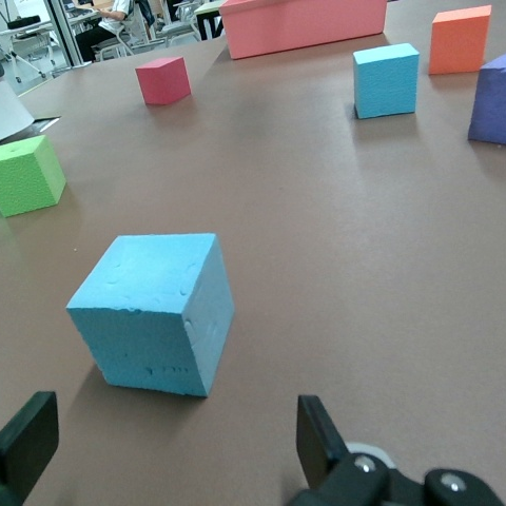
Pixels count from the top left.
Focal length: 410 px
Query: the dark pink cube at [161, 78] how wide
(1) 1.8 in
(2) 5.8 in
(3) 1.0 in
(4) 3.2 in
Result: 4
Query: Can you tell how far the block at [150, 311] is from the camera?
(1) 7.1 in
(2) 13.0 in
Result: 1
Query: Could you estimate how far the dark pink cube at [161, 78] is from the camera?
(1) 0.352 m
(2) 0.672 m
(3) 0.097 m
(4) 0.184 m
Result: 2
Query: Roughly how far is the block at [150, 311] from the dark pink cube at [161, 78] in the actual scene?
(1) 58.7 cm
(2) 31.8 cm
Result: 1
